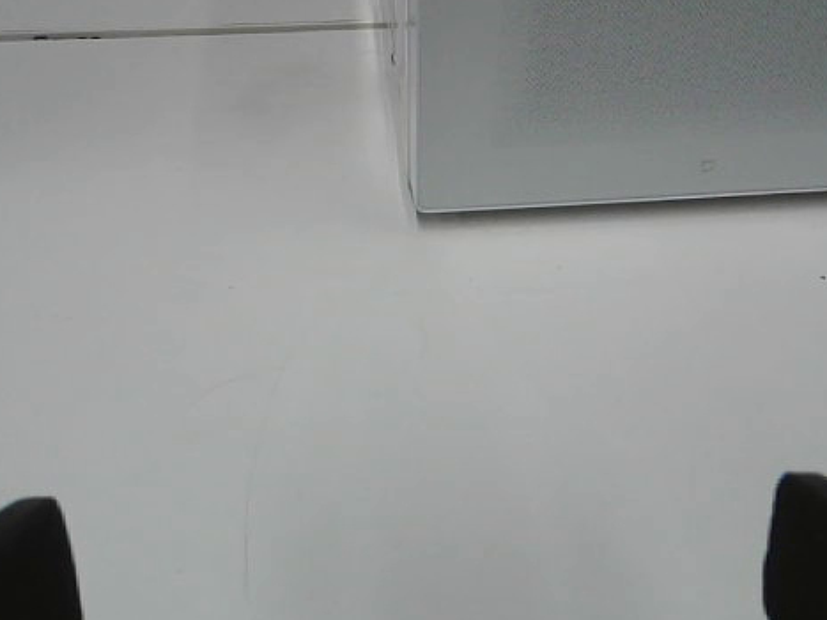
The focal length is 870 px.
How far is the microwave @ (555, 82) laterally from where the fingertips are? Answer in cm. 7.6 to the right
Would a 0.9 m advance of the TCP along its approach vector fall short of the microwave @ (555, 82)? no
